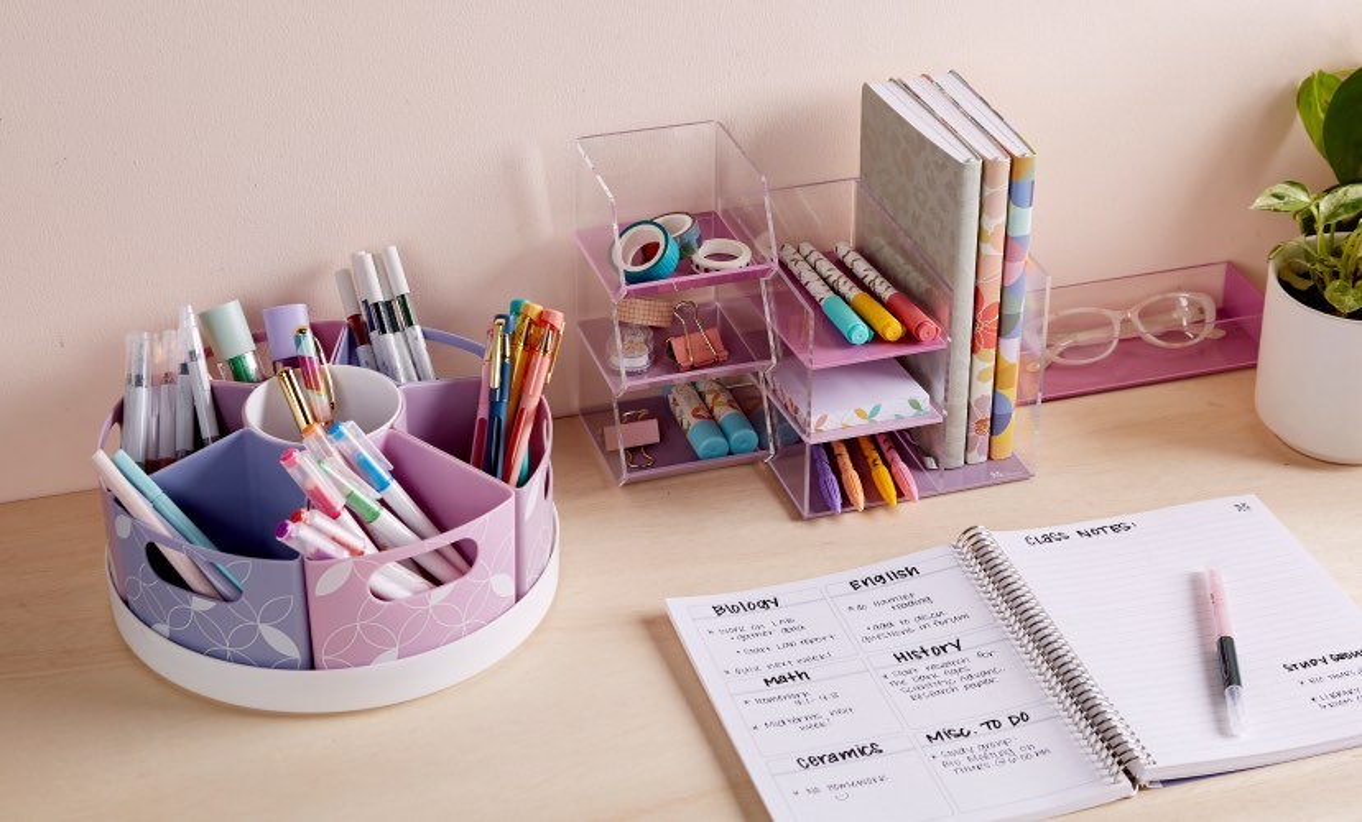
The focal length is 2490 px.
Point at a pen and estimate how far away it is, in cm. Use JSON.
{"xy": [548, 377], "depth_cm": 144.8}
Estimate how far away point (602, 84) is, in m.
1.527
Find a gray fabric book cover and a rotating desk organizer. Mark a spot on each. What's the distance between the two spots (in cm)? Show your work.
Gray fabric book cover: pixel (941, 239), depth: about 150.7 cm
Rotating desk organizer: pixel (333, 599), depth: about 134.4 cm
Difference in the image plane: about 40.2 cm
Depth difference = 150.7 - 134.4 = 16.3 cm
Straight-line distance = sqrt(difference in the image plane^2 + depth difference^2) = sqrt(40.2^2 + 16.3^2) = 43.4 cm
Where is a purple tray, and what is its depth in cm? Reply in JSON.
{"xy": [1153, 357], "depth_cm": 168.6}
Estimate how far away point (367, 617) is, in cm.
135.5
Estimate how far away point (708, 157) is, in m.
1.572
